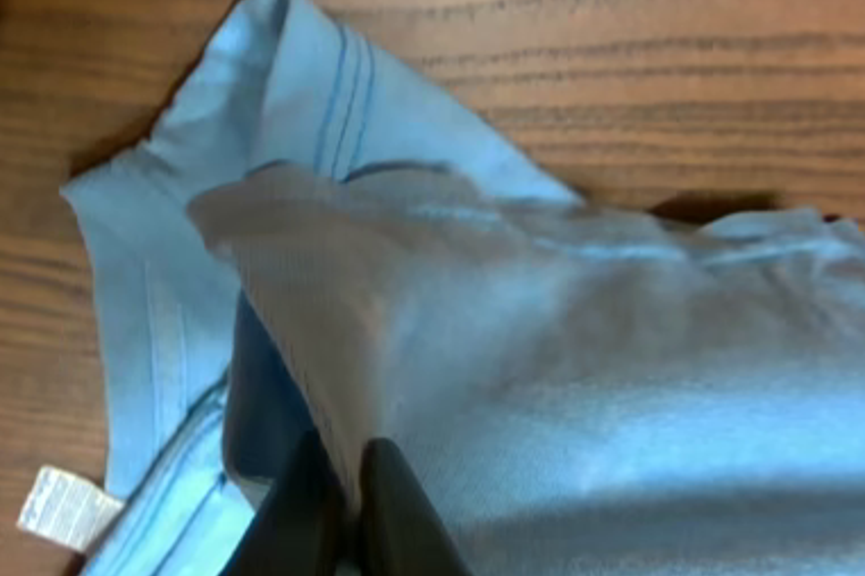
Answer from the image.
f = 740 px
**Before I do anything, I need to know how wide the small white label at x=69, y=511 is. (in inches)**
1.0

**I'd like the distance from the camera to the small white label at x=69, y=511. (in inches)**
9.0

